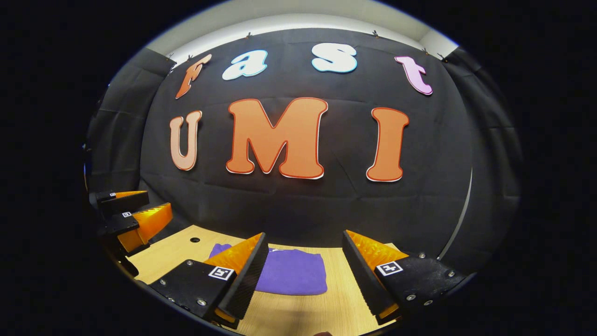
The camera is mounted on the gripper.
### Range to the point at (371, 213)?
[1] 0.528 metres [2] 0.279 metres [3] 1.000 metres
1

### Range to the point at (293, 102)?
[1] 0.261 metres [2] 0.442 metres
2

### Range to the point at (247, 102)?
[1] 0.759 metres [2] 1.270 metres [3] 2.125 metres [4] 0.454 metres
4

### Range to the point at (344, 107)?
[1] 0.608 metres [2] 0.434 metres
2

